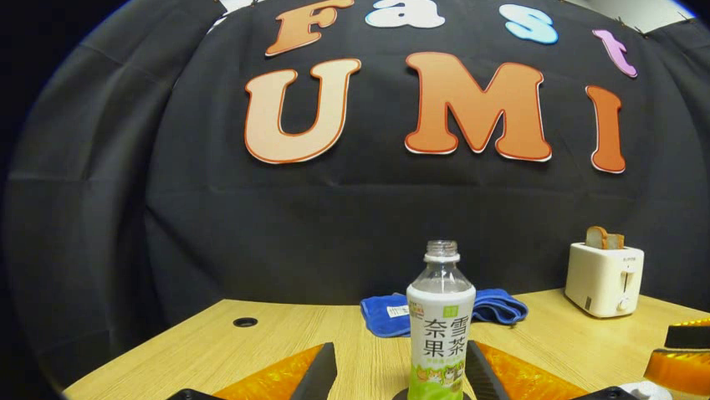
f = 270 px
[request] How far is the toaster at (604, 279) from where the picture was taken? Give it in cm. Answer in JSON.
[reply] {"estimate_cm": 30.3}
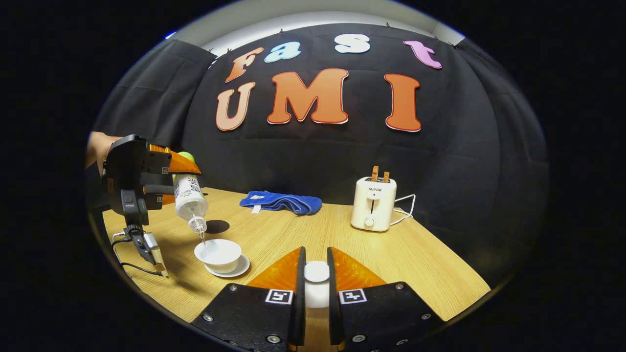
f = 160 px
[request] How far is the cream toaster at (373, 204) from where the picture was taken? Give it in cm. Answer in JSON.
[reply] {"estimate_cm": 39.8}
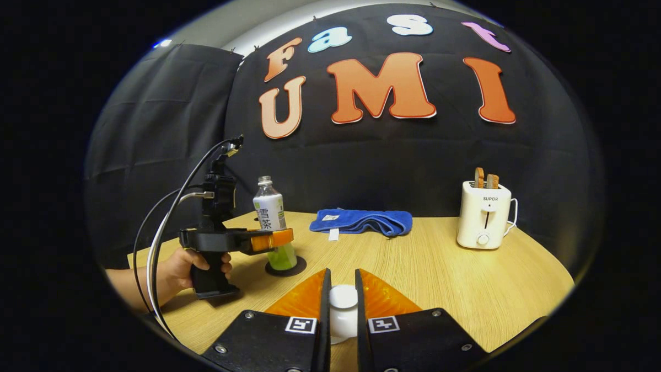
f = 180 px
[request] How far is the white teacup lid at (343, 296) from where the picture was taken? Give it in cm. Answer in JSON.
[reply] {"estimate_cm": 10.3}
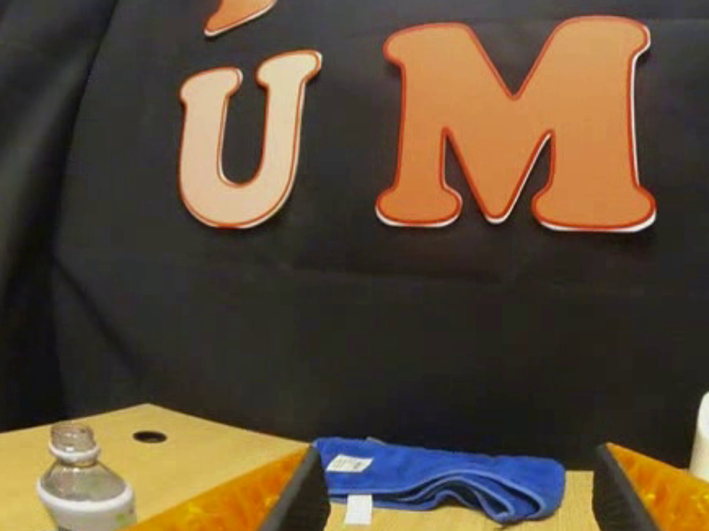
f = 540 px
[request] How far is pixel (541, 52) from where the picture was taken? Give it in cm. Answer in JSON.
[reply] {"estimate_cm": 58.1}
